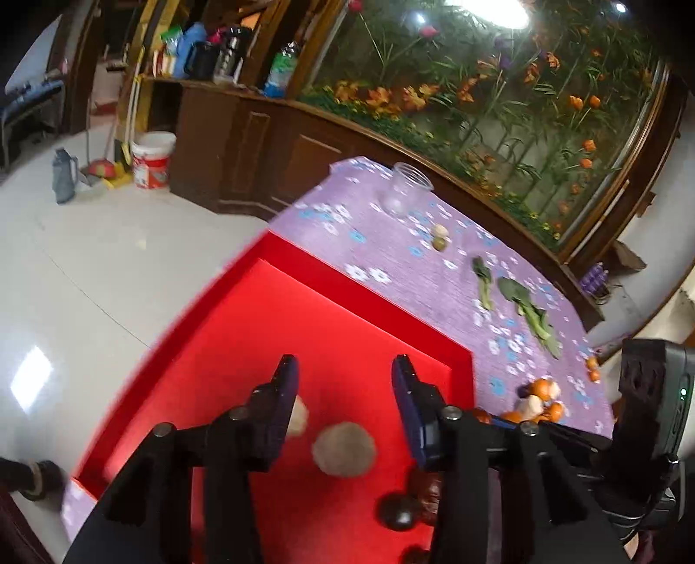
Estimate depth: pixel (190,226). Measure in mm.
1258
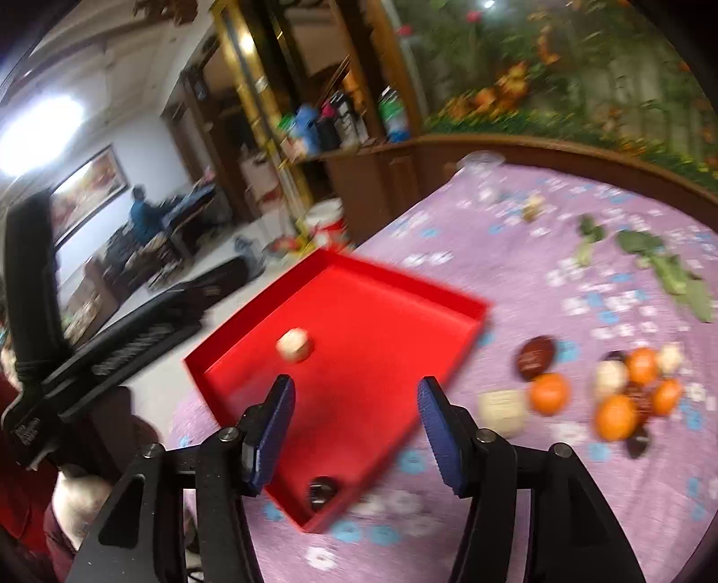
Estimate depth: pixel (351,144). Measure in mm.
1419
